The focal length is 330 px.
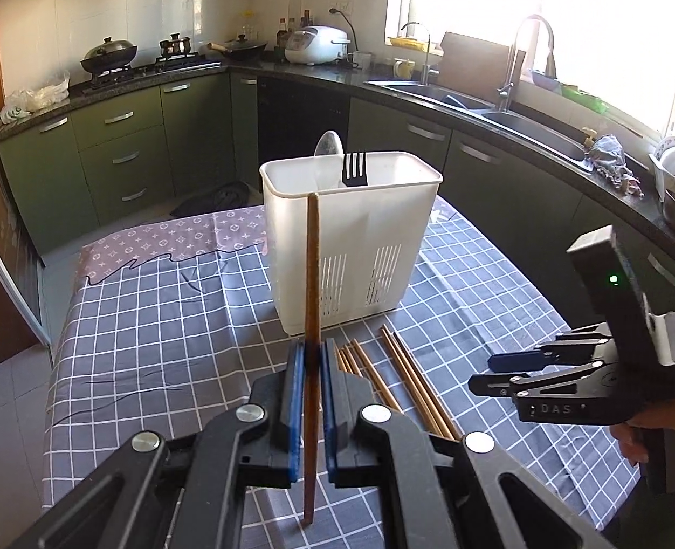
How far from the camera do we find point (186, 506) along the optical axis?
0.150ft

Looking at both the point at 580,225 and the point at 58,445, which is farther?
the point at 580,225

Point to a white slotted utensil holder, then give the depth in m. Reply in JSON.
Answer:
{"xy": [351, 244], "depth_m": 0.263}

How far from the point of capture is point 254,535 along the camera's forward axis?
176 mm

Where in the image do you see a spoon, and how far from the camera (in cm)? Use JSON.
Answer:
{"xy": [328, 147], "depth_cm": 27.2}

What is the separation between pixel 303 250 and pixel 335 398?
0.17 meters

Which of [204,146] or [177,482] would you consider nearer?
[177,482]

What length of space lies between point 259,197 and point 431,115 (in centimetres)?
122.8

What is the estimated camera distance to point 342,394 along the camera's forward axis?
0.291 feet

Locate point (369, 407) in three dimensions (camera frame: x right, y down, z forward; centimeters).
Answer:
(0.9, 3.5, 8.3)

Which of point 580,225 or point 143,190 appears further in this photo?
point 143,190

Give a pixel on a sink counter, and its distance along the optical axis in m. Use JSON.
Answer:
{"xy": [502, 115], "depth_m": 0.987}

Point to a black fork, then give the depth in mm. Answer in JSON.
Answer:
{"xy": [355, 170], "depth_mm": 284}

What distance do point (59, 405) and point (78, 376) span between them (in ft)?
0.12

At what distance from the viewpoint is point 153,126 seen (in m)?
1.34

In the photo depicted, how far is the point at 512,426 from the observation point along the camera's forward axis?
25.8cm

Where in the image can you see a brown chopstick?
(311, 293)

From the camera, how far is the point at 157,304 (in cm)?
32.7

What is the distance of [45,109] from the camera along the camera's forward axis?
0.94 meters

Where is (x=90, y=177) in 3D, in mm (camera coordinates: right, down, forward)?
(-1190, -471, 1233)

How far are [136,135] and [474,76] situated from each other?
156.4cm

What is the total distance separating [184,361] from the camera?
0.921 feet
